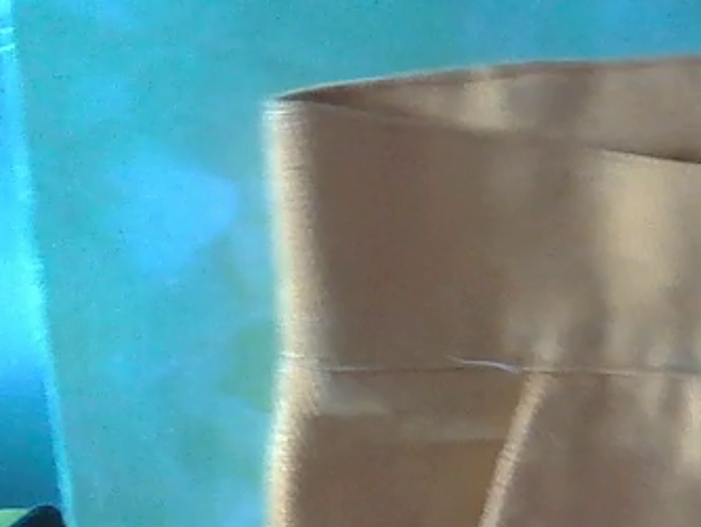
1. Give me the depth of the spot at pixel <141, 59>. Round it.
0.14 m
2. What's the distance to the spot at pixel <36, 204> from the camera position? Round it.
0.14 m
3. What's the straight distance from the spot at pixel <24, 152> over to the spot at pixel <70, 420>? Round it.
0.05 m
4. From the camera, how far is the spot at pixel <24, 152>? Round it.
0.14 m
5. Report the depth value at the spot at pixel <70, 420>. Round it.
0.15 m
6. How far does the spot at pixel <613, 303> lie from the point of view of this shot? Round it.
0.16 m
